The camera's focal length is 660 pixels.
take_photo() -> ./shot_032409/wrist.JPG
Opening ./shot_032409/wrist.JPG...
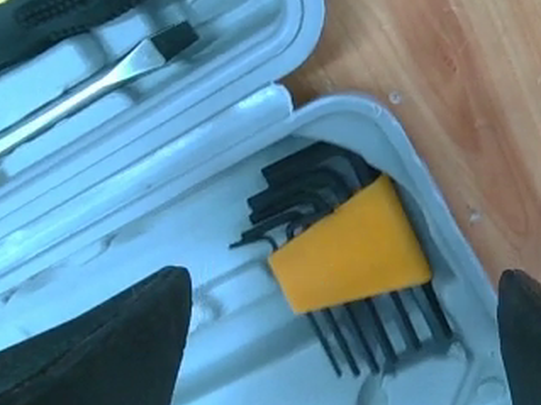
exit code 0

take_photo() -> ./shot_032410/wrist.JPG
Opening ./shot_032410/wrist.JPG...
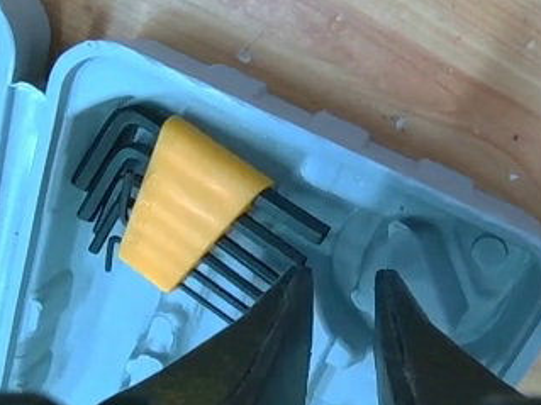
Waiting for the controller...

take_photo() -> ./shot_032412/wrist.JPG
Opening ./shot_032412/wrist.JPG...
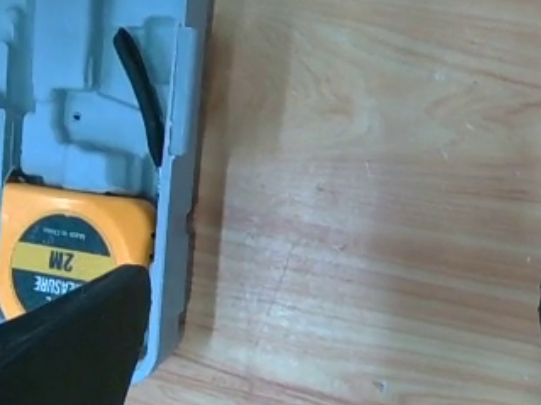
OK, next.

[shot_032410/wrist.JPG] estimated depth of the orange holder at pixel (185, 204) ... 15.4 cm
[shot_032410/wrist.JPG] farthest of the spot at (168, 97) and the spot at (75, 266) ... the spot at (75, 266)
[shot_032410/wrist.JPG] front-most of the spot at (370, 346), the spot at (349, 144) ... the spot at (349, 144)
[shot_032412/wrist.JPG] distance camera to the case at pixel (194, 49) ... 23.7 cm
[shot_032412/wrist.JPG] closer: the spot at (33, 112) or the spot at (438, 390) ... the spot at (438, 390)
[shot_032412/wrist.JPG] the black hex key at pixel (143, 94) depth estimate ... 24.4 cm
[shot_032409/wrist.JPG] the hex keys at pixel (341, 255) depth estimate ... 16.3 cm
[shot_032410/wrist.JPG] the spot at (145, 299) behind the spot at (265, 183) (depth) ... 3.5 cm
